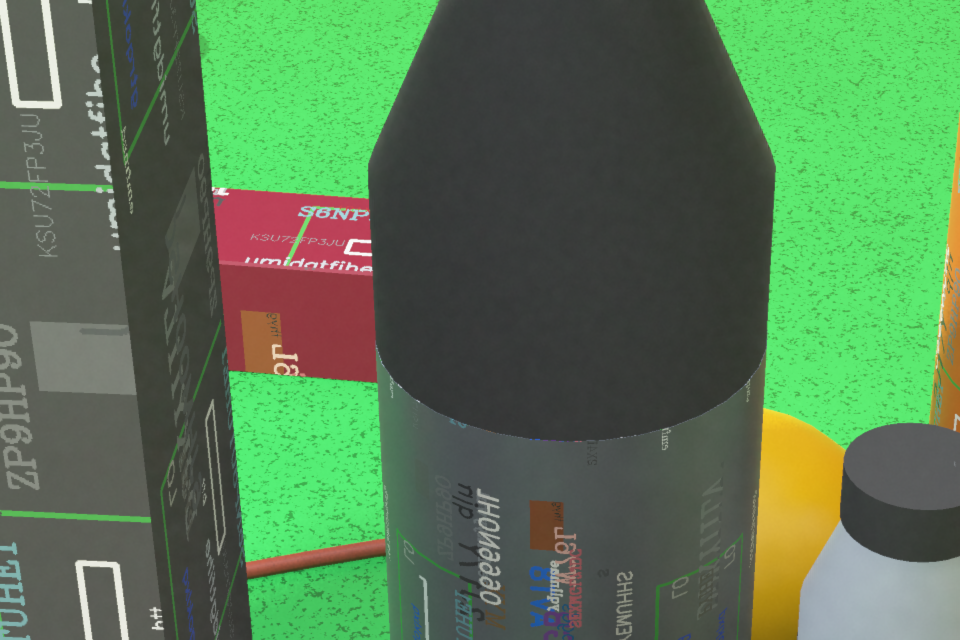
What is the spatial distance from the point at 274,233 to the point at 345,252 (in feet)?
0.081

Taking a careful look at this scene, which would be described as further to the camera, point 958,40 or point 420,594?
point 958,40

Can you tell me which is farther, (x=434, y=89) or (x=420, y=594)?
(x=420, y=594)

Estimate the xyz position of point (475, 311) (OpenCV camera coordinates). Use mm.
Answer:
(-1, -2, 428)

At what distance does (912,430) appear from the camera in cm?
49.7

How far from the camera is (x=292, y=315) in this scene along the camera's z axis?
715 mm

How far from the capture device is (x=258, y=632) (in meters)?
0.627

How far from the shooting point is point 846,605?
0.491 metres

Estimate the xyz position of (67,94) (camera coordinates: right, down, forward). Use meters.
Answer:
(-0.055, -0.030, 0.321)

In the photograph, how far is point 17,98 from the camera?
32.3 centimetres

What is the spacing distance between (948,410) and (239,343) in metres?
0.232

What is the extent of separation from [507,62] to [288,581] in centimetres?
26.2

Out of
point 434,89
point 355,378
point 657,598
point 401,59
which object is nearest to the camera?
point 434,89

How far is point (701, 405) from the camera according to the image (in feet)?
1.453

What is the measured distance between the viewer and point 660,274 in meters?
0.422

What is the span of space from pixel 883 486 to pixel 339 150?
40.0cm

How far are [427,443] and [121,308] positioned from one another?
123 millimetres

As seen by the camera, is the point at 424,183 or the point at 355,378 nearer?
the point at 424,183

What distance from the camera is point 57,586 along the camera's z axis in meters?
0.368

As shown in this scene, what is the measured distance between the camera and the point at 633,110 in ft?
1.363

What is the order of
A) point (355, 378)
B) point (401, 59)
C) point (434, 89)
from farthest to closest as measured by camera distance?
1. point (401, 59)
2. point (355, 378)
3. point (434, 89)

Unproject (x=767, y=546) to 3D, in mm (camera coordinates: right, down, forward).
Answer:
(65, 52, 550)

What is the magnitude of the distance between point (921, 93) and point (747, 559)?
430mm
